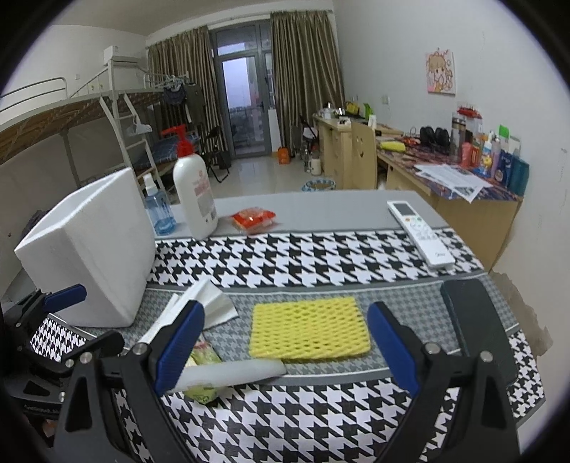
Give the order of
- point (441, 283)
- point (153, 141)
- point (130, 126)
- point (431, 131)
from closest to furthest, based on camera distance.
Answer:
point (441, 283), point (431, 131), point (130, 126), point (153, 141)

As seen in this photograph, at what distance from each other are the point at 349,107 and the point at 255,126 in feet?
5.848

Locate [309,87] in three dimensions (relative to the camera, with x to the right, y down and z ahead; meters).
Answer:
(0.387, -2.533, 2.883)

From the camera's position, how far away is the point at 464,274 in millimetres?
240

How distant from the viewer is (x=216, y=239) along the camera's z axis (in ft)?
1.203

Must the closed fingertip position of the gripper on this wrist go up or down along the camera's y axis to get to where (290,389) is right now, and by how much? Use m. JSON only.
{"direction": "down", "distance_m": 0.095}

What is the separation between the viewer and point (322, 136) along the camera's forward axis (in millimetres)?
2427

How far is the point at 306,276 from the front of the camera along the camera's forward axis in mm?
279

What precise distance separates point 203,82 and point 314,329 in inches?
158.44

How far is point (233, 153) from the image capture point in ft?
12.112

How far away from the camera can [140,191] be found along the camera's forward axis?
5.166 ft

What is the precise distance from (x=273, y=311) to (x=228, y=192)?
2423mm

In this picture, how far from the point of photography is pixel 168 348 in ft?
0.233

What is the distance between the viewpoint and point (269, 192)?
2.336m

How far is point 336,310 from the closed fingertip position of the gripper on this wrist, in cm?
10.5

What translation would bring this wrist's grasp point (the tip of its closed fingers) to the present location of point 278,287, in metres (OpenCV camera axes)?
(-0.010, 0.019, 0.138)

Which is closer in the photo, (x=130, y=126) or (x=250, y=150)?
(x=130, y=126)

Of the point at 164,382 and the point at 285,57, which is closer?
the point at 164,382

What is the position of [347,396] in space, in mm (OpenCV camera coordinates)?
(55, 135, 151)

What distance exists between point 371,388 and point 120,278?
0.305m

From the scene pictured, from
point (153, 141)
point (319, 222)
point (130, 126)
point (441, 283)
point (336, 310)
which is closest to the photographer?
point (336, 310)

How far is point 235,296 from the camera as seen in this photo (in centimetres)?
26.2

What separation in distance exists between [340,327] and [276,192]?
2.239 m

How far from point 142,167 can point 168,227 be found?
2.985 meters

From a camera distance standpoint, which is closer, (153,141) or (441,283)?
(441,283)

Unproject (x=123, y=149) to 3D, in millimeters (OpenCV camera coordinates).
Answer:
(-1359, -790, 1339)

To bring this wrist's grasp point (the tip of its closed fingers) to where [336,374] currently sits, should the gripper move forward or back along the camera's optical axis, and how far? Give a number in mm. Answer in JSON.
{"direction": "forward", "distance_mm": 41}
